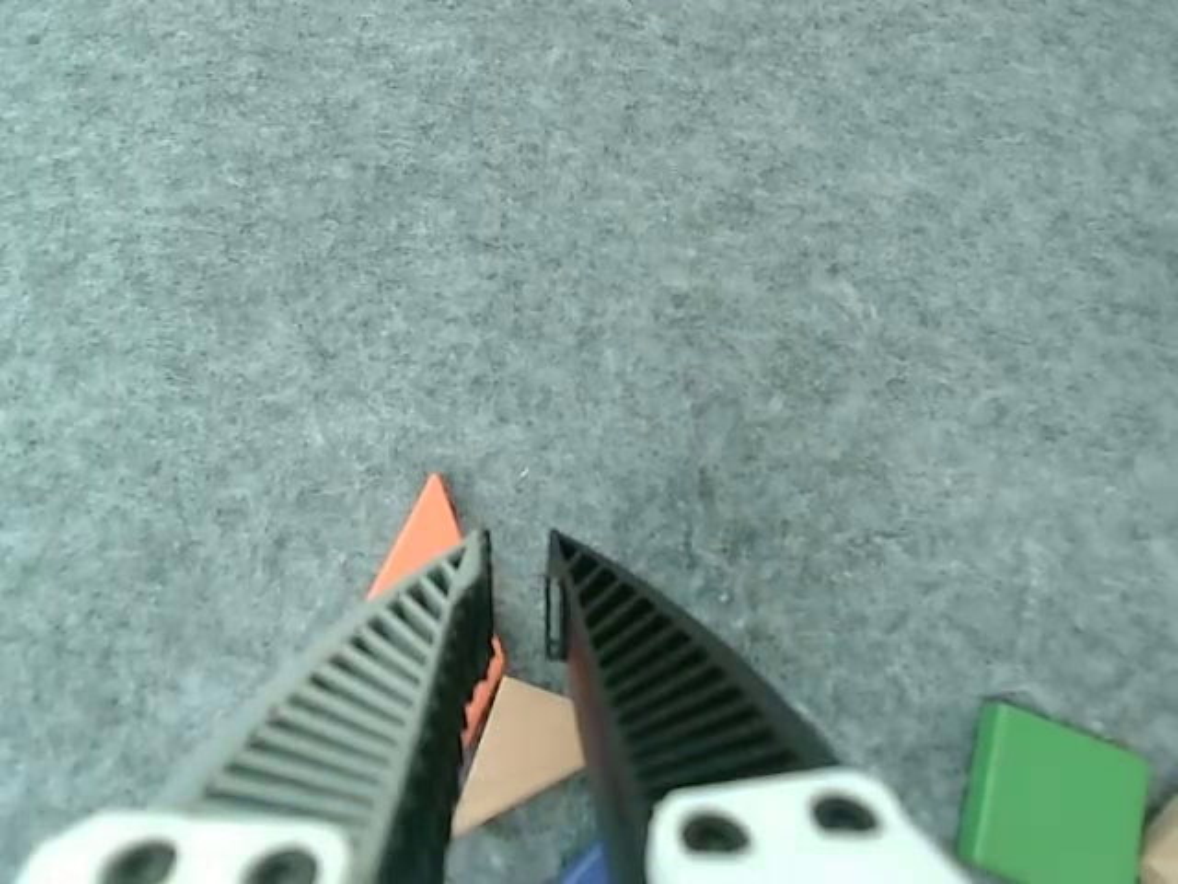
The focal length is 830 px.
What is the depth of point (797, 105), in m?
0.27
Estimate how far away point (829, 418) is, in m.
0.22
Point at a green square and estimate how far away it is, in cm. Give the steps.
Position in the image: (1050, 811)
Endpoints: (967, 783), (1144, 817)
Apparent size = √((1144 - 967)² + (817 - 783)²) = 180 px
Real size ≈ 3.9 cm
Distance from the camera = focal length · real size / apparent size = 830 · 3.9 / 180 = 18.0 cm
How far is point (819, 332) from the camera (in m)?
0.23
